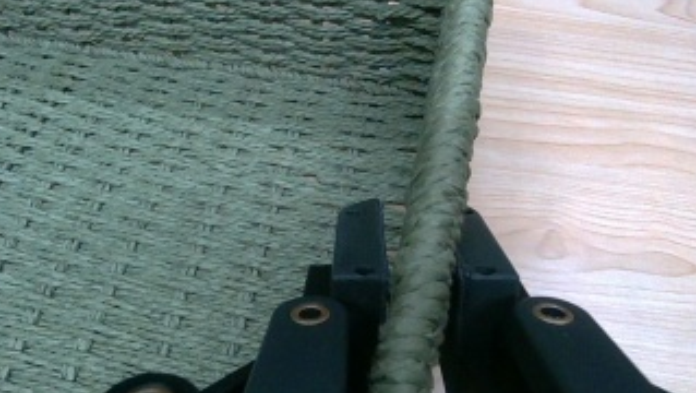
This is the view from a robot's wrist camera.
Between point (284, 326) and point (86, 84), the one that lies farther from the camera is point (86, 84).
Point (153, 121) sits 0.230 m from the camera.
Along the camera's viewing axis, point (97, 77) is 0.246 m out.
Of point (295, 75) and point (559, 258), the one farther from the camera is point (295, 75).
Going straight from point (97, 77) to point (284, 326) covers 0.228 m.
